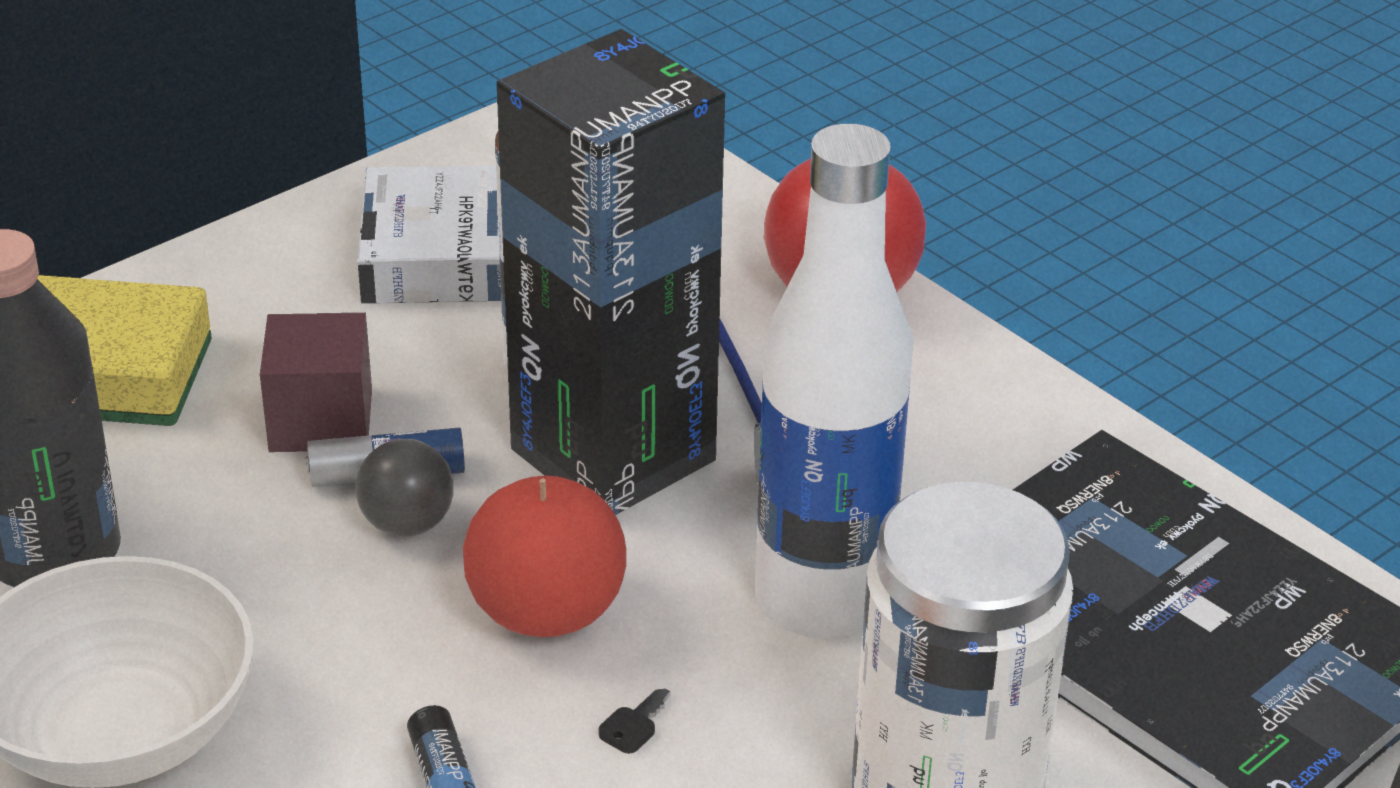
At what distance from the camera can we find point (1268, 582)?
110.5 centimetres

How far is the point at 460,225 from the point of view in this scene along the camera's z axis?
1.285 m

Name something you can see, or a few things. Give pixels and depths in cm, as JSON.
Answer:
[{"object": "box", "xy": [429, 235], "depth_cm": 127.8}]

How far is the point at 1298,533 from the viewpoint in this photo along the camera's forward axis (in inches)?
45.35

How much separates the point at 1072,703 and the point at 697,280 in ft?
0.792

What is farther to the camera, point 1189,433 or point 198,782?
point 1189,433

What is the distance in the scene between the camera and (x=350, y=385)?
1164 mm

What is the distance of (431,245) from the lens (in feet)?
4.170

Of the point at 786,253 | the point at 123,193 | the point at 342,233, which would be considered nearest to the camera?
the point at 786,253

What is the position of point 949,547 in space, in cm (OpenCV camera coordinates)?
(9.1, 5.6, 93.6)

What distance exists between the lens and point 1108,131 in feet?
8.747

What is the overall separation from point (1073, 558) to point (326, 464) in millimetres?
336

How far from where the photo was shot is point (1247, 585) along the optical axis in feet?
3.619

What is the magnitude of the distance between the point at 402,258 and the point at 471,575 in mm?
247

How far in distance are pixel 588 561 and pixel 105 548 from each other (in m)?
0.223

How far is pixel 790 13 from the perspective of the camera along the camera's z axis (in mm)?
2848

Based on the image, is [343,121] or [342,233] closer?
[342,233]

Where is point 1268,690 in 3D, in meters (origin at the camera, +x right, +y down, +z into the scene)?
(0.234, 0.122, 1.053)
